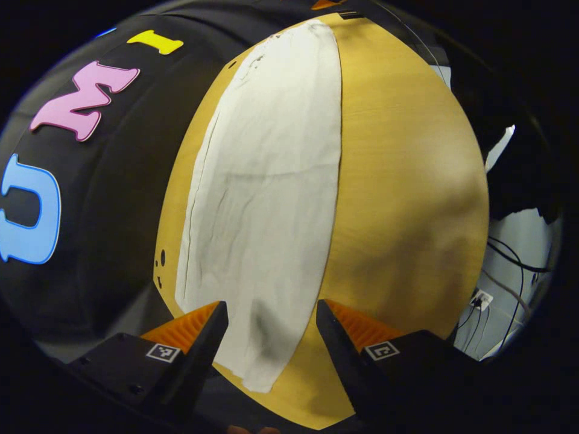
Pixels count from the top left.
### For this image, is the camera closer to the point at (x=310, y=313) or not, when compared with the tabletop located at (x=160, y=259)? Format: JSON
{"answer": true}

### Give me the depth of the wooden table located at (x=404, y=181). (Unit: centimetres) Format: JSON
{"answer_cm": 11.4}

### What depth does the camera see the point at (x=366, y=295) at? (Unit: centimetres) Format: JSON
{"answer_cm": 11.8}

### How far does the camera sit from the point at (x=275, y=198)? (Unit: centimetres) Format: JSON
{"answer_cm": 19.0}

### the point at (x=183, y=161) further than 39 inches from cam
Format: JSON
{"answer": false}

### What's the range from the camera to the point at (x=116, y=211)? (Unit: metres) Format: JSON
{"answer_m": 0.392}

